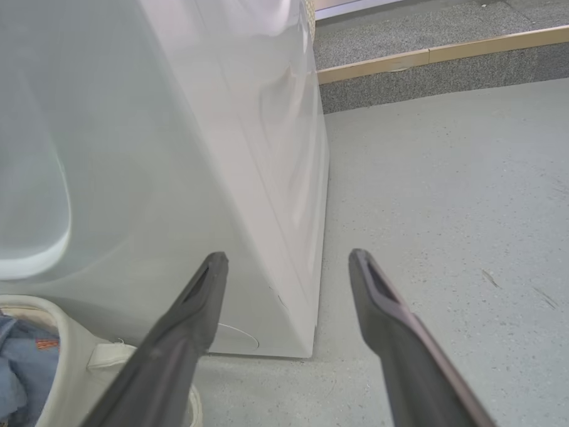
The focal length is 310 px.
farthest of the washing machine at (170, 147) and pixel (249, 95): pixel (249, 95)
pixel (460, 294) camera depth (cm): 43
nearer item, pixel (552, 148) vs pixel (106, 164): pixel (106, 164)
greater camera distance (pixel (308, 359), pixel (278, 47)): pixel (308, 359)
